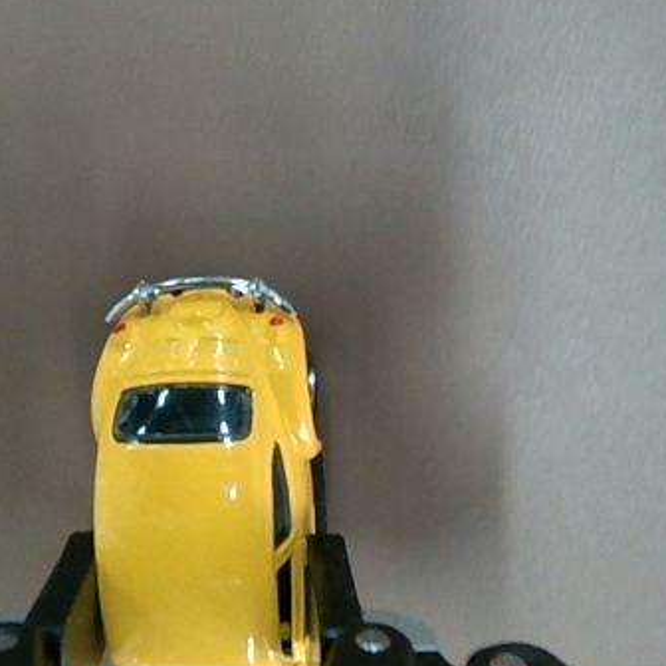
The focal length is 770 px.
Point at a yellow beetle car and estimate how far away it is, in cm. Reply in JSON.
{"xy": [205, 518], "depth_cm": 13.8}
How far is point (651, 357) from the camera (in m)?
0.154
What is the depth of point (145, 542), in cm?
14.0
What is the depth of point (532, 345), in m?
0.157
